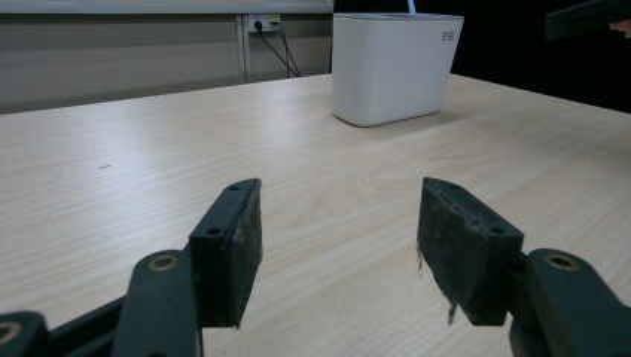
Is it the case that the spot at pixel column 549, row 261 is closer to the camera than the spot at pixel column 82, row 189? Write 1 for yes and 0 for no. 1
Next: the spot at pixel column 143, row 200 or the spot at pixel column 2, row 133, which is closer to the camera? The spot at pixel column 143, row 200
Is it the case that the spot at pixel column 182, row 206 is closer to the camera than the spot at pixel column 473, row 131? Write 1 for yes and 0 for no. 1
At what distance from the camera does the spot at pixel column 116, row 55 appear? ~1.267m
